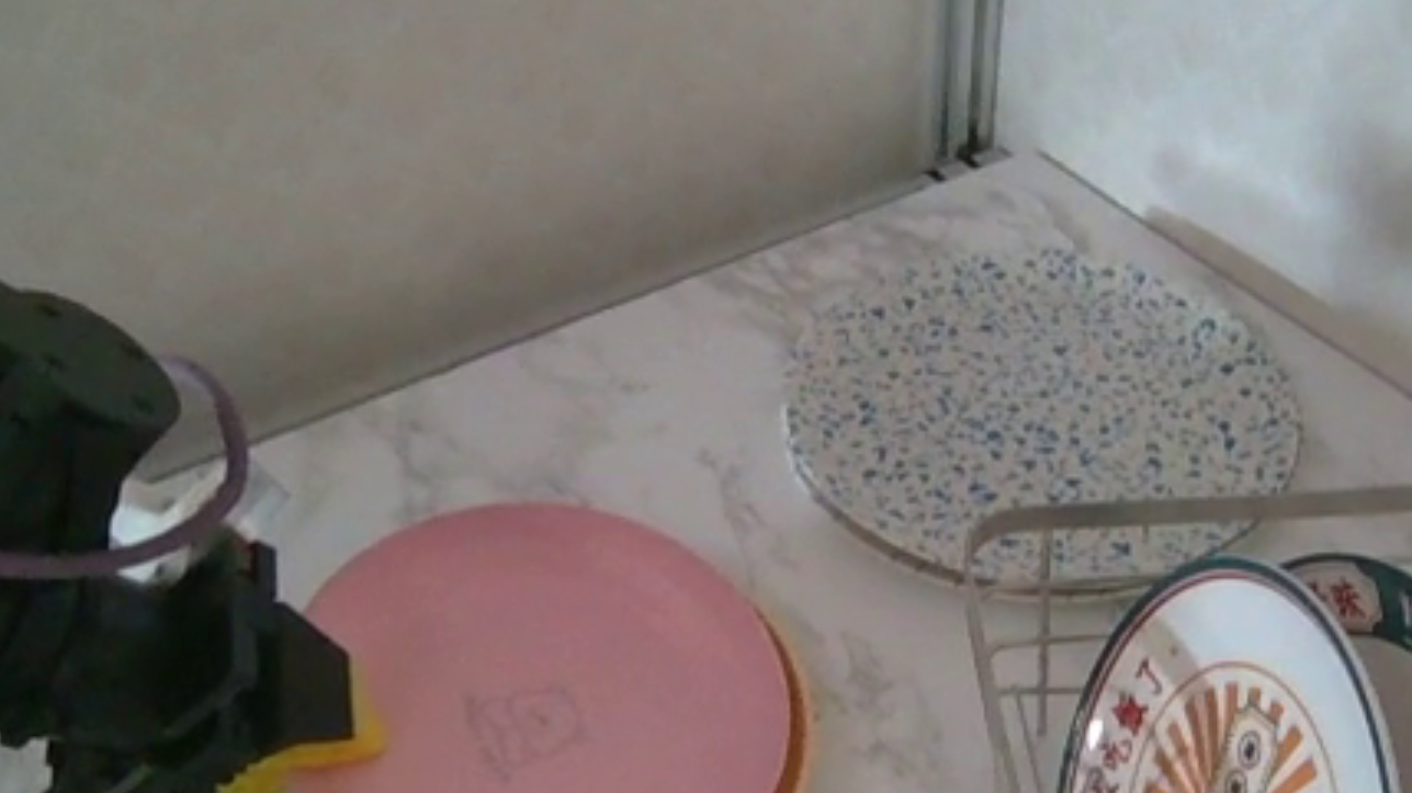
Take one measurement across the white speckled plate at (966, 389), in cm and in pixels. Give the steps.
Real size: about 25.7 cm
Edge pixels: (793, 459), (1257, 334)
Size in the image = sqrt((1257 - 793)^2 + (459 - 334)^2) = 481 px
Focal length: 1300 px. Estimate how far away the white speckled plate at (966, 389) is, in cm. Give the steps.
Depth = focal length * real size / size in the image = 1300 * 25.7 / 481 = 69.5 cm
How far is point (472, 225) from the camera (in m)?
0.781
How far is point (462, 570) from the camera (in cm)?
56.8
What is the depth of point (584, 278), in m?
0.844
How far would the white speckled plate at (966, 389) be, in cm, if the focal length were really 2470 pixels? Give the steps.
Depth = focal length * real size / size in the image = 2470 * 25.7 / 481 = 132.0 cm
